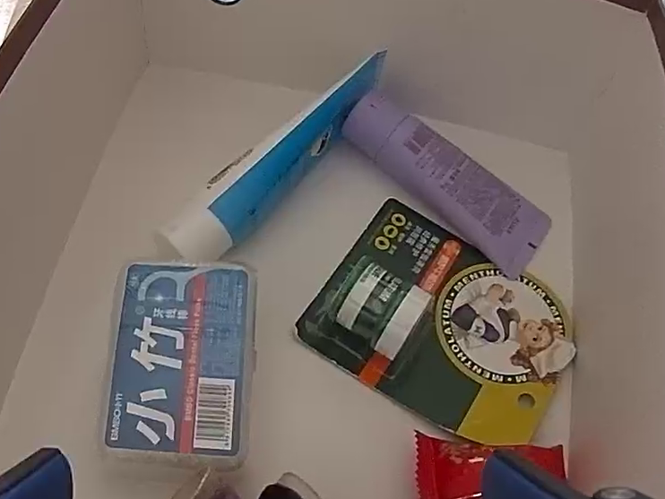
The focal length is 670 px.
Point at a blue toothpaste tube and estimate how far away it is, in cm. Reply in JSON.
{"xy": [238, 198], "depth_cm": 28.3}
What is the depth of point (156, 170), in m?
0.320
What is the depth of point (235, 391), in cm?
24.2
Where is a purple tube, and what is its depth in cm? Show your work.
Location: (413, 153)
Edges: (358, 103), (535, 252)
Apparent size = √((535 - 358)² + (252 - 103)²) = 231 px
True size ≈ 11.2 cm
Depth = focal length · true size / apparent size = 670 · 11.2 / 231 = 32.5 cm
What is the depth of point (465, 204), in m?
0.303
